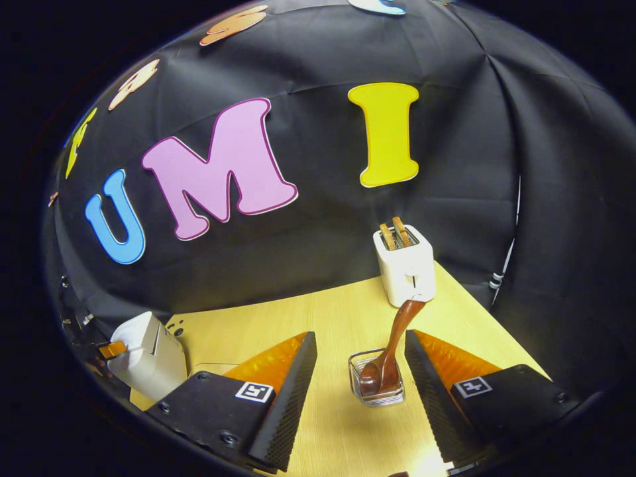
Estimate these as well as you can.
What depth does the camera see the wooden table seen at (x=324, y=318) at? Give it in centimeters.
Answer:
53.5 cm
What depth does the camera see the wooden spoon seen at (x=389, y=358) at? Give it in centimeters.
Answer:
24.1 cm
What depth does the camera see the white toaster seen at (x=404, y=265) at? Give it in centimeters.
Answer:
42.7 cm
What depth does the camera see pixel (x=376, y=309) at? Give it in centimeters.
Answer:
50.5 cm
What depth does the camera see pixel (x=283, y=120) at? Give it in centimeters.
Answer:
39.8 cm
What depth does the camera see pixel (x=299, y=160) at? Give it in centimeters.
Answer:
45.2 cm
